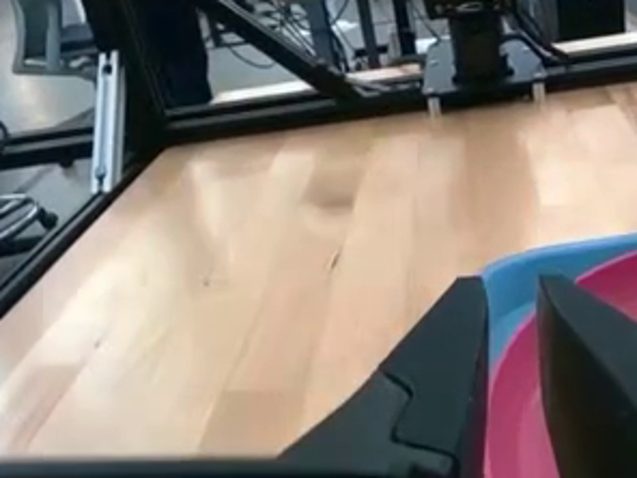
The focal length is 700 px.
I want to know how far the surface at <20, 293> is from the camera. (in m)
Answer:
From the look of it, the surface at <20, 293> is 0.553 metres from the camera.
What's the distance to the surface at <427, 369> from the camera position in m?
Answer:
The surface at <427, 369> is at a depth of 0.074 metres.
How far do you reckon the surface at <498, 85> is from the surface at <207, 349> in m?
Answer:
The segment joining the surface at <498, 85> and the surface at <207, 349> has a length of 0.421 metres.
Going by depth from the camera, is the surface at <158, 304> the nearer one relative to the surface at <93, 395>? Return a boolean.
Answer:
False
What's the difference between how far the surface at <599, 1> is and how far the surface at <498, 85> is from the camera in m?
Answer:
Behind the surface at <498, 85>, at a greater camera distance, sits the surface at <599, 1>, by 1.795 metres.
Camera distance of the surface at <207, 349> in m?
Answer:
The estimated depth of the surface at <207, 349> from the camera is 0.428 metres.
